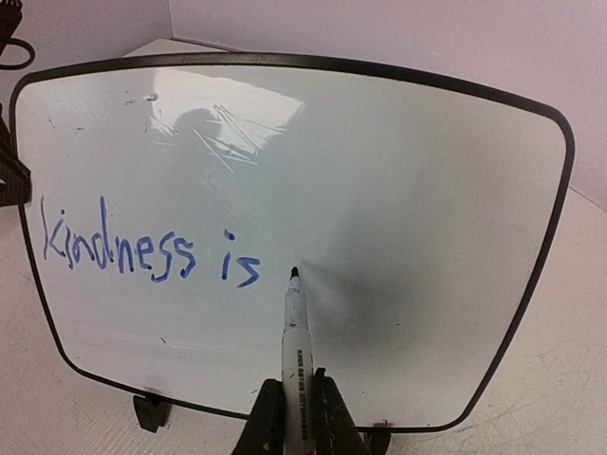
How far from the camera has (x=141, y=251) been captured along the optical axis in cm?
14.7

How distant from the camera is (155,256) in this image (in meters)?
0.147

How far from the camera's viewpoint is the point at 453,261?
0.135 metres

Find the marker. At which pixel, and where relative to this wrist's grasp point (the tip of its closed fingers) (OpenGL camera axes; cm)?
(296,332), offset (-0.2, 1.8, -0.9)

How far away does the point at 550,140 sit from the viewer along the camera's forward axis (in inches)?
4.30

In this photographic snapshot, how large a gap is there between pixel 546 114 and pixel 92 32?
0.783 metres

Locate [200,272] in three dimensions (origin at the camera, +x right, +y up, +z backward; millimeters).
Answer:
(-45, -20, -148)

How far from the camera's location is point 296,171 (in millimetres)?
127

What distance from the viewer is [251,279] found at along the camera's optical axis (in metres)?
0.147

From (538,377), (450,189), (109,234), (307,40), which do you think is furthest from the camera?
(307,40)

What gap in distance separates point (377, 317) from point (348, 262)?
0.033m

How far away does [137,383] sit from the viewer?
18.8cm

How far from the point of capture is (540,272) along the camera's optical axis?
0.432 ft

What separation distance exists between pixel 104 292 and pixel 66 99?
0.104 metres

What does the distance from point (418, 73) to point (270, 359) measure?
15.3cm

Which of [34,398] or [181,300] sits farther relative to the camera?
[34,398]

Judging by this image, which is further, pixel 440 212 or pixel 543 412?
pixel 543 412

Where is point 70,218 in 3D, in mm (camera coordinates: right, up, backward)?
(-118, 6, -144)
